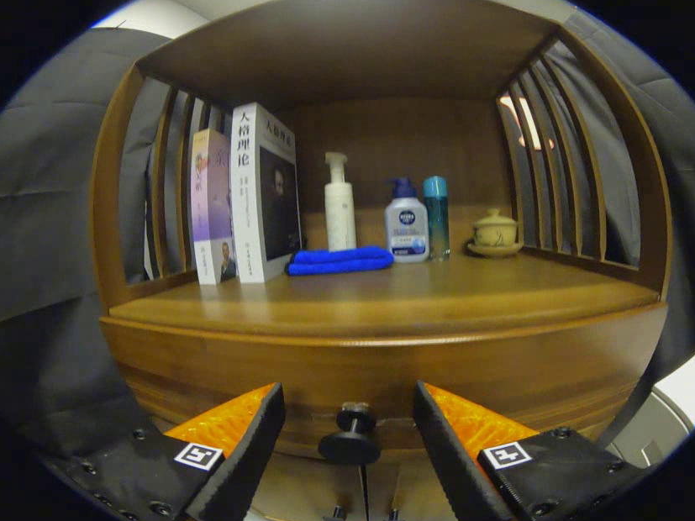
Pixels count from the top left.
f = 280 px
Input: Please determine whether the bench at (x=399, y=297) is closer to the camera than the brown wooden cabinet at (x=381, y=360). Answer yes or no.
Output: no
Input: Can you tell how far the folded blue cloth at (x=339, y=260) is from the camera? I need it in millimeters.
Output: 350 mm
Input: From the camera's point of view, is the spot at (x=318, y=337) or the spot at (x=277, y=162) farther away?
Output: the spot at (x=277, y=162)
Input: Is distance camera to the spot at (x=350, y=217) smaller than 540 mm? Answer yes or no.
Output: yes
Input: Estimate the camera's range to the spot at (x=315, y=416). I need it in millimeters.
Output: 157 mm
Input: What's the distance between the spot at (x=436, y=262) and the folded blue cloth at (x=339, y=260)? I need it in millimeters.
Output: 137 mm
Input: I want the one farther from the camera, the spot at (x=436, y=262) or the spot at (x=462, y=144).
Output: the spot at (x=462, y=144)
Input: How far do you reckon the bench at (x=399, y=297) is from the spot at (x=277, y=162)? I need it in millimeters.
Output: 291 mm
